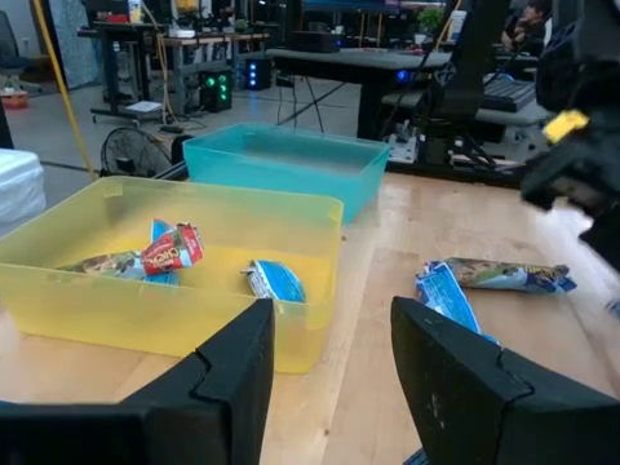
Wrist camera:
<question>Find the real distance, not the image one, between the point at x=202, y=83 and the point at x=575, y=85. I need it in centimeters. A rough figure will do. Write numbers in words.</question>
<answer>four hundred twenty-two centimetres</answer>
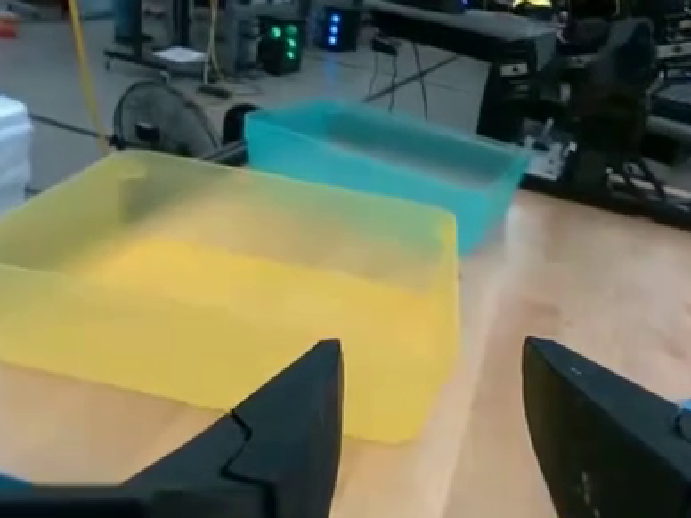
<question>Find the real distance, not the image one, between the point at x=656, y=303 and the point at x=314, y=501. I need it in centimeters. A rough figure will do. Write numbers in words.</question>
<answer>fifty centimetres</answer>
